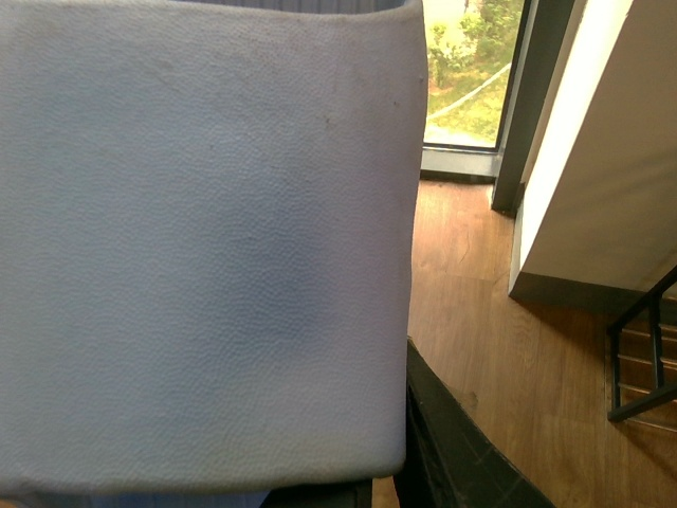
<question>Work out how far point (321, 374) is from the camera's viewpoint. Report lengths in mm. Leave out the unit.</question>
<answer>63</answer>
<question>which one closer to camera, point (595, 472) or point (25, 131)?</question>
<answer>point (25, 131)</answer>
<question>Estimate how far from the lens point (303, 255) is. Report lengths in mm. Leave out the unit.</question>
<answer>62</answer>
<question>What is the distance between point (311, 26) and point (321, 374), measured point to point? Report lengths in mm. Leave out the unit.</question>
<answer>51</answer>
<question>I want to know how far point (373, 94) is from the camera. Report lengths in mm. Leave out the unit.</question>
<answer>65</answer>
